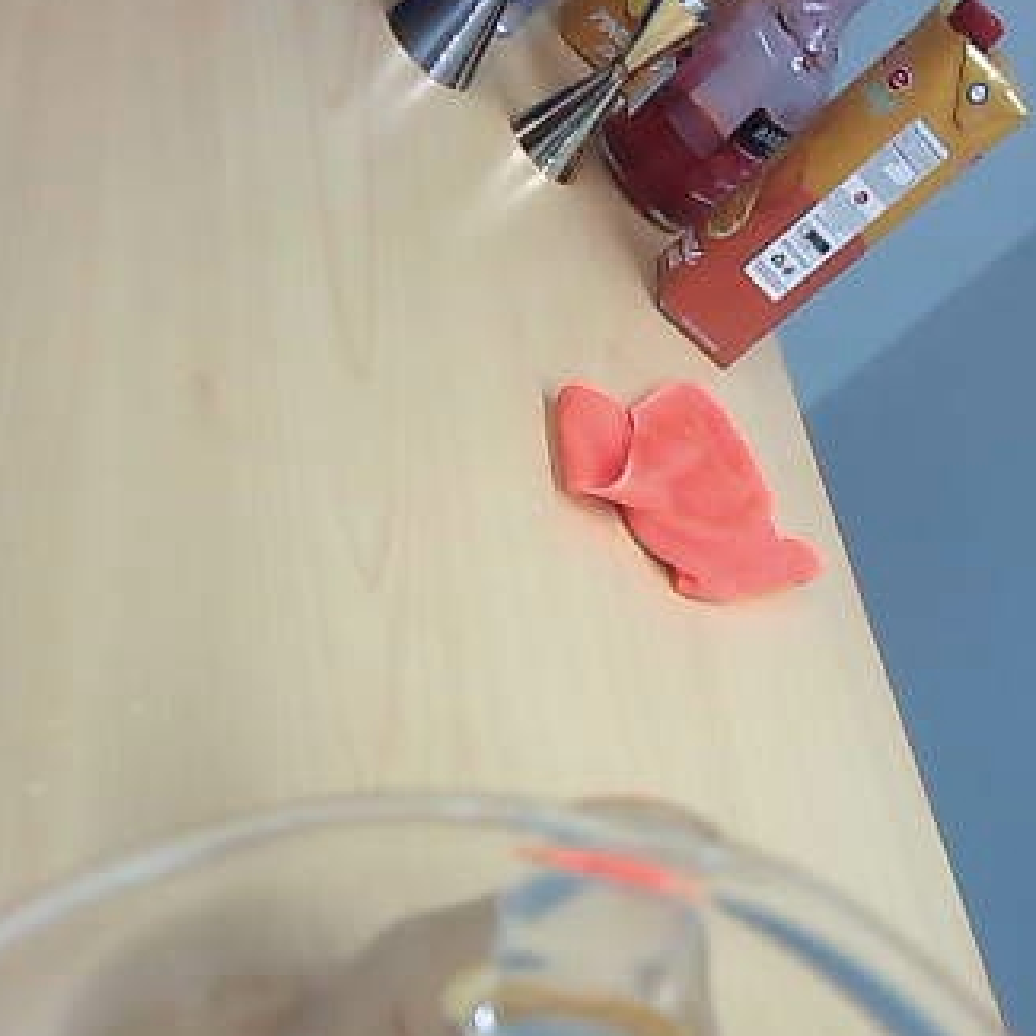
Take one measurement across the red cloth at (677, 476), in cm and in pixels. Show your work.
Real size ≈ 16.4 cm
Edge pixels: (572, 383), (796, 582)
Apparent size = √((796 - 572)² + (582 - 383)²) = 300 px
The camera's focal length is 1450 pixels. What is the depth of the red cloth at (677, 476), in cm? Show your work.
Distance = focal length × real size / apparent size = 1450 × 16.4 / 300 = 79.3 cm
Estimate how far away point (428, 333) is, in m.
0.674
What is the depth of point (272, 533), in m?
0.518
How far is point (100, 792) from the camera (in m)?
0.405
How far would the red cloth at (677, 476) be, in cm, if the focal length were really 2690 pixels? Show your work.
Distance = focal length × real size / apparent size = 2690 × 16.4 / 300 = 147.1 cm
